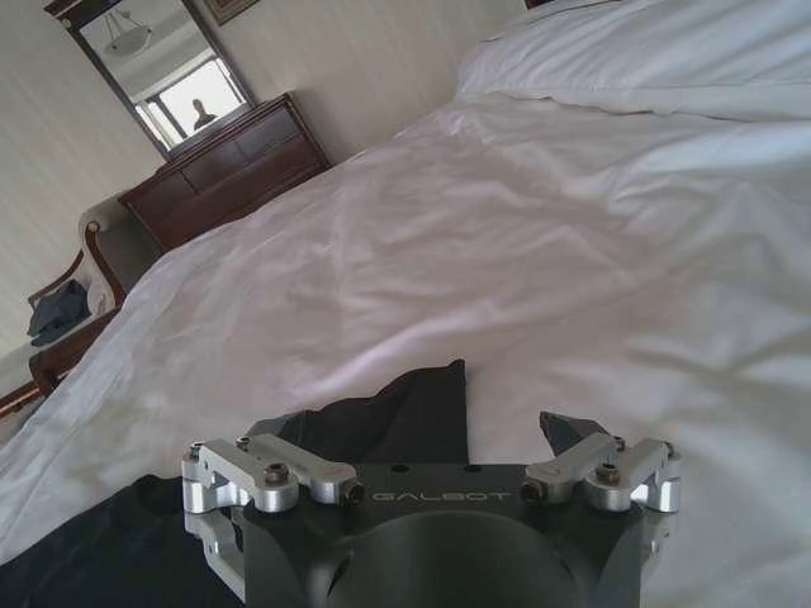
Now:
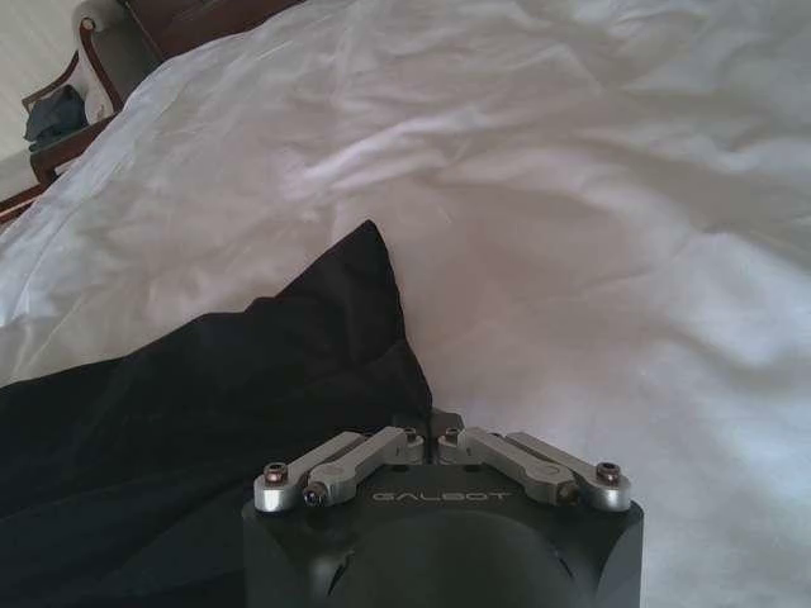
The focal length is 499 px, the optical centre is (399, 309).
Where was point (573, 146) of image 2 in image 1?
[628, 359]
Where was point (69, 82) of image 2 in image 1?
[73, 277]
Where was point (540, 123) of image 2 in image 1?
[570, 319]
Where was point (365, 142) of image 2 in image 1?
[378, 347]
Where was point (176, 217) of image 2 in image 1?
[178, 447]
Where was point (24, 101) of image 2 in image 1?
[30, 299]
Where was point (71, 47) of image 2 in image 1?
[76, 246]
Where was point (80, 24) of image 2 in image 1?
[86, 228]
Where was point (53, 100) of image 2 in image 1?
[58, 295]
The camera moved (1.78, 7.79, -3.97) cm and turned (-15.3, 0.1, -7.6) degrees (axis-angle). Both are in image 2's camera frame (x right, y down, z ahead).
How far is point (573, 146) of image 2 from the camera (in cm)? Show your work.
Same point in image 1: (628, 359)
Lens distortion: small
Corrected for the turn = (628, 359) rotated by (15.3, -0.1, 7.6) degrees = (627, 255)
Shift in y = 255 - 146 = 109 px
Pixels from centre = 255 - 309 = -54 px
Depth = (focal length * move down - pixels from centre * move ahead) / shift = (499 * 7.79 - (-54) * (-3.97)) / 109 = (3887.21 - 214.38) / 109 = 3672.83 / 109 = 33.7 cm
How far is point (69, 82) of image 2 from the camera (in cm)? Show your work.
Same point in image 1: (73, 277)
Lens distortion: small
Corrected for the turn = (73, 277) rotated by (15.3, -0.1, 7.6) degrees = (66, 90)
Shift in y = 90 - 82 = 8 px, too small to triangulate
Depth: about 302.9 cm
